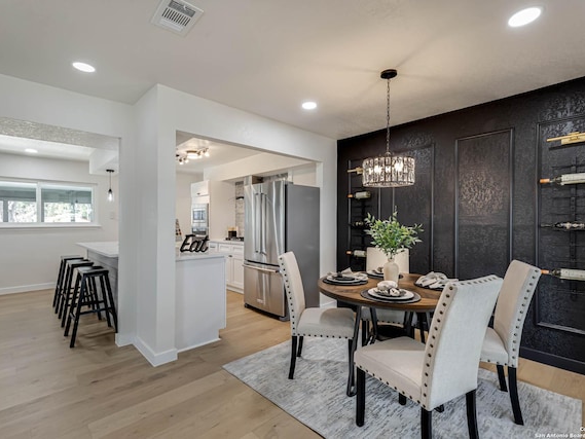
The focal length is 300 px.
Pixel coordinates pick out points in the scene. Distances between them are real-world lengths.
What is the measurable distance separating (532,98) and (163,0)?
321 centimetres

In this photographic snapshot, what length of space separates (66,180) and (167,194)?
4.53 metres

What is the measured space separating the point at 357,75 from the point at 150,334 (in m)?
2.98

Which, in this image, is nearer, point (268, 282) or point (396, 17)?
point (396, 17)

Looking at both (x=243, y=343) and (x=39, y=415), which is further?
(x=243, y=343)

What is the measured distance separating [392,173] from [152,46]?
2.07 meters

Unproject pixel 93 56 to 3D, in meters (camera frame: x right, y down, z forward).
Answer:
(-1.49, -1.22, 2.23)

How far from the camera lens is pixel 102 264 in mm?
4097

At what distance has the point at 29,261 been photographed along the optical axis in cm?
539

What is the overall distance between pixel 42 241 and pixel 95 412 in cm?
493

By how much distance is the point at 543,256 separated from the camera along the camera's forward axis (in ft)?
8.98

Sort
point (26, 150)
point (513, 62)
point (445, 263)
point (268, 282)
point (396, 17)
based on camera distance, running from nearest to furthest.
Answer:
point (396, 17) → point (513, 62) → point (445, 263) → point (268, 282) → point (26, 150)

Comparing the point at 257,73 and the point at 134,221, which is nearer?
the point at 257,73

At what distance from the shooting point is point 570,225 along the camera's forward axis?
2533 mm

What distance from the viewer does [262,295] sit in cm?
411

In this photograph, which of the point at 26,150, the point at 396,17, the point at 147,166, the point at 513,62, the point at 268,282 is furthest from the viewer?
the point at 26,150

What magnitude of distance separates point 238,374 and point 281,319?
1415 mm

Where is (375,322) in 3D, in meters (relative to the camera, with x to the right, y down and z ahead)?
(0.67, 0.83, 2.38)

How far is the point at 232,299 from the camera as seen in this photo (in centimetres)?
488

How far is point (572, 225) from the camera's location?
253 cm

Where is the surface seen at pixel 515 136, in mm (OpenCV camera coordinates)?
(2199, -819, 2906)

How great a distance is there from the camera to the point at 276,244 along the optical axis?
3962 mm

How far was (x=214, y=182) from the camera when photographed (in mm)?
6068
